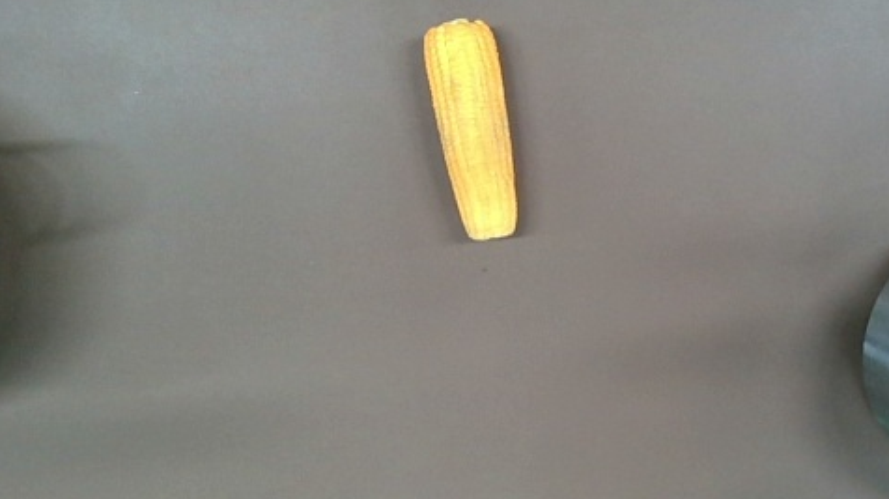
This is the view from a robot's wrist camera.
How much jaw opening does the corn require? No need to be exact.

5 cm

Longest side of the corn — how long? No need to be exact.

15 cm

